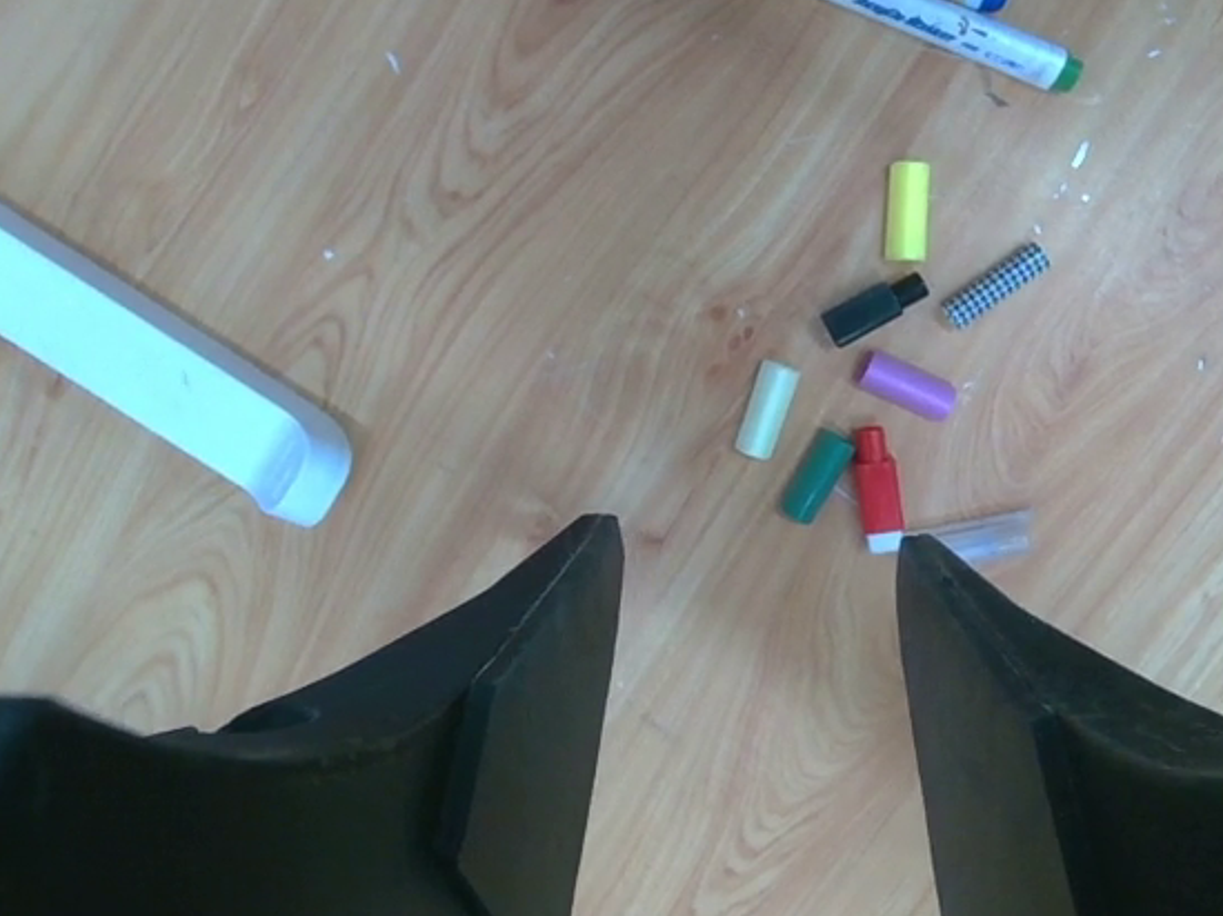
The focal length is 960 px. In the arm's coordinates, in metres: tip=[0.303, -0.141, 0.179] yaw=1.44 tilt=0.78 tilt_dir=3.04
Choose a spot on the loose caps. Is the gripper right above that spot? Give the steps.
Loose caps: pixel (910, 387)
Going straight down, the gripper lands at: (771, 437)
Error right in the image: about 0.043 m
Error up in the image: about 0.017 m
Image right, in the arm's axes = (cos(yaw), sin(yaw)) = (cos(1.44), sin(1.44)) = (0.130, 0.991)
Image up, in the arm's axes = (-sin(yaw), cos(yaw)) = (-0.991, 0.130)
Move = error right * image right + error up * image up = 0.043 * (0.130, 0.991) + 0.017 * (-0.991, 0.130) = (-0.011, 0.045) m
New position = tip + move = (0.303, -0.141) + (-0.011, 0.045) = (0.292, -0.096) m
Length of the move = sqrt((-0.011)^2 + 0.045^2) = 0.046 m
Lined up (within 0.02 m)? 0.046 >= 0.02, so no
